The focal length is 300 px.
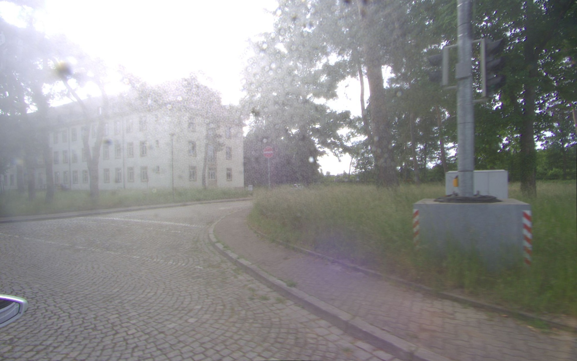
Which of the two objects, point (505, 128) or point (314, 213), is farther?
point (505, 128)

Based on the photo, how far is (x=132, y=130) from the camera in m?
43.8

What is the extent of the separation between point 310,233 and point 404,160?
134 feet

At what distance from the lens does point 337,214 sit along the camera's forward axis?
6.81m

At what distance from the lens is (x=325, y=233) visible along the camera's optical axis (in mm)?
6506

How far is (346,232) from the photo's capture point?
19.2 feet

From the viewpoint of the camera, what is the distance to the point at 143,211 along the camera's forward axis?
1767 cm

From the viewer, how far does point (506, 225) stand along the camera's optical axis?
3845 millimetres

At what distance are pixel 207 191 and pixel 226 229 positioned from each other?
69.8 feet

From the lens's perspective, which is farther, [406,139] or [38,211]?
[406,139]

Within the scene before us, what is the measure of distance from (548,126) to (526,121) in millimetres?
1831

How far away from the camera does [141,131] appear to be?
1678 inches

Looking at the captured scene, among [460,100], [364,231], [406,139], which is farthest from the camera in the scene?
[406,139]

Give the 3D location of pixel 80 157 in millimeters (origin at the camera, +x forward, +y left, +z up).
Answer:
(49991, 35231, 4710)

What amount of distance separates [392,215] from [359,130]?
1823 centimetres

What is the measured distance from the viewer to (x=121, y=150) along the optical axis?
44.8 m

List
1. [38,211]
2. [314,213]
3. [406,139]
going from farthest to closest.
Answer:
[406,139]
[38,211]
[314,213]

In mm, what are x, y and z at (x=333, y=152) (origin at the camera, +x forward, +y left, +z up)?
(20293, -3049, 2193)

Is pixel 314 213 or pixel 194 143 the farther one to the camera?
pixel 194 143

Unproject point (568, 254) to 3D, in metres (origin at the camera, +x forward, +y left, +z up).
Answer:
(4.06, -3.84, -0.91)

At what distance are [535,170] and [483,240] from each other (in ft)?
43.9

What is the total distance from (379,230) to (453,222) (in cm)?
108

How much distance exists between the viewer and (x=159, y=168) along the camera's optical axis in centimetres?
4158
